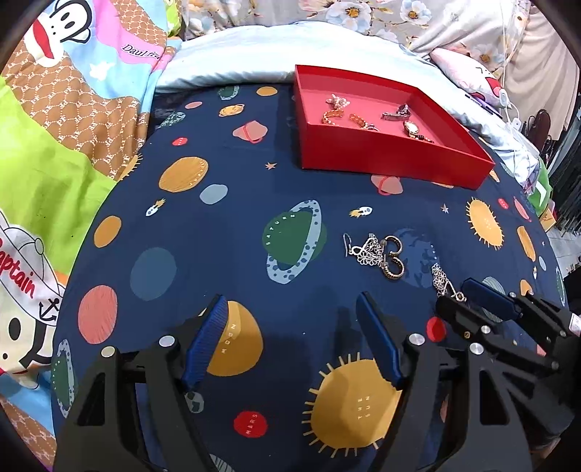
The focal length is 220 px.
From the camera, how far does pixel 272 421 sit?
9.4 cm

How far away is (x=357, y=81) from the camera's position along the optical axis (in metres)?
0.313

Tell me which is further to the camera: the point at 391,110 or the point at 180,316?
the point at 391,110

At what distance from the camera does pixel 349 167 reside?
0.199 meters

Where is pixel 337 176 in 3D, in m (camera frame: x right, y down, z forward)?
(0.044, -0.056, 0.201)

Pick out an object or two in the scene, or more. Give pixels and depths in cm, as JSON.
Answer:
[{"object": "single silver filigree earring", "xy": [441, 281], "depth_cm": 14.8}, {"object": "pale blue pillow", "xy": [291, 47], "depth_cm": 43.9}, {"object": "red tray", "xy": [392, 165], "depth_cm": 19.6}]

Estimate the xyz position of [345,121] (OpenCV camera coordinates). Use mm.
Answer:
(75, -156, 269)

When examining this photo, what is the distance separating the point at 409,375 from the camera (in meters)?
0.057

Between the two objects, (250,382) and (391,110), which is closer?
(250,382)

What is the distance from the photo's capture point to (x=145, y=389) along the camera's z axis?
3.64 inches

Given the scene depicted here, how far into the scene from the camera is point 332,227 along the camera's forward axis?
0.555 feet

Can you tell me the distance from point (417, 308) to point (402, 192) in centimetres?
11.4

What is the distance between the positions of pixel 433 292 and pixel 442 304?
0.015 metres

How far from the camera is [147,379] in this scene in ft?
0.163

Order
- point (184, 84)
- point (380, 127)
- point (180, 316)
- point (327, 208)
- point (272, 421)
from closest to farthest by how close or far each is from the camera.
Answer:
1. point (272, 421)
2. point (180, 316)
3. point (327, 208)
4. point (380, 127)
5. point (184, 84)

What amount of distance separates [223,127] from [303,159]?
12.7cm

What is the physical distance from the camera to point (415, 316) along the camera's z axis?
0.436ft

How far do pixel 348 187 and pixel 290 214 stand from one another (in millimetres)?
62
